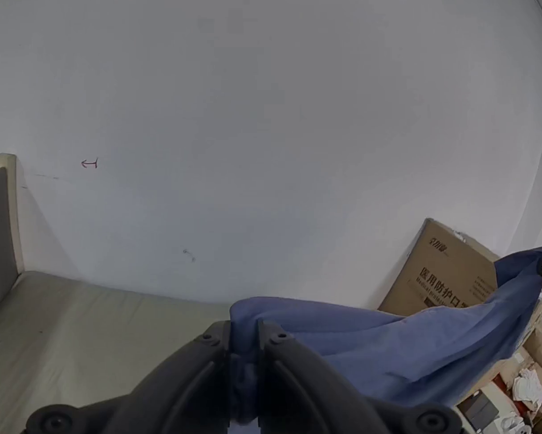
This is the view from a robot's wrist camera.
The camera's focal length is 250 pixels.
Input: At what distance from the camera does the surface at [46, 358] appear (cm)? A rough figure will do.
Output: 37
Input: At what distance from the camera does the surface at [294, 125] appear (cm)? A rough figure will do.
Output: 68
Input: At what distance from the camera does the surface at [132, 99] appear (cm)? A rough figure will do.
Output: 53
